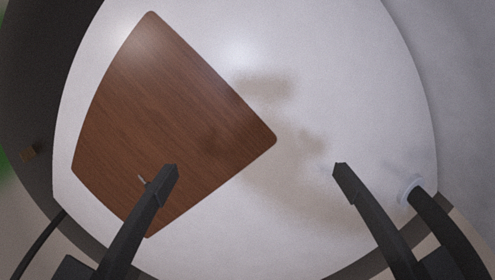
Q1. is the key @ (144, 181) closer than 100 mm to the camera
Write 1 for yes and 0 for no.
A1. 0

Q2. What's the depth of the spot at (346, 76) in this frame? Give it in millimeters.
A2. I'd estimate 210 mm.

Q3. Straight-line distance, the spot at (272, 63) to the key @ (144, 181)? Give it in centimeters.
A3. They're about 28 cm apart.

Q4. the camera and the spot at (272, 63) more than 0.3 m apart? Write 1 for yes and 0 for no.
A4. 0

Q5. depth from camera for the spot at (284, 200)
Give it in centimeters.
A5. Close to 29 cm.

